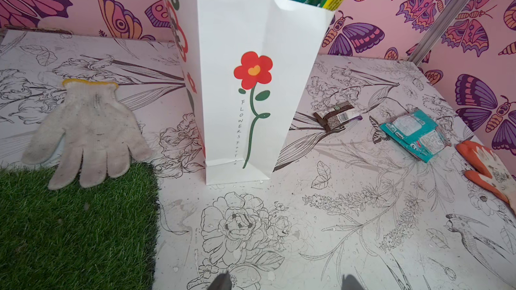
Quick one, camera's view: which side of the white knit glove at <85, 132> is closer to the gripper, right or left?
right
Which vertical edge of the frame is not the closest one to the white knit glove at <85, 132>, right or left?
right
